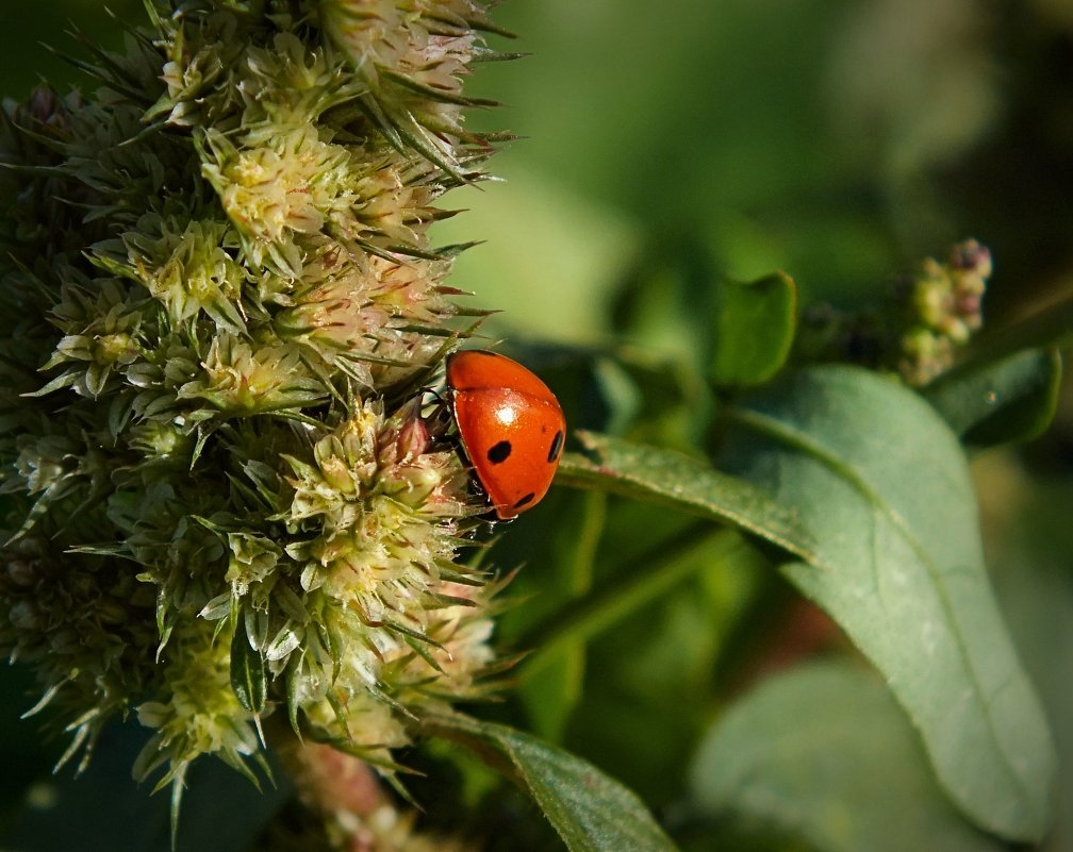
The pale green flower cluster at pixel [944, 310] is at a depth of 7.3 centimetres.
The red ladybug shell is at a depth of 6.1 centimetres.
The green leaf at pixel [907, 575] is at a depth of 6.6 centimetres.
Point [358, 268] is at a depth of 5.7 centimetres.
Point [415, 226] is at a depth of 5.8 centimetres.
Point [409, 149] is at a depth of 5.7 centimetres.
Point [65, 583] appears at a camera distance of 5.9 centimetres.
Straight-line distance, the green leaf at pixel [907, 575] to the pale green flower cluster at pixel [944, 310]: 1.3 centimetres.
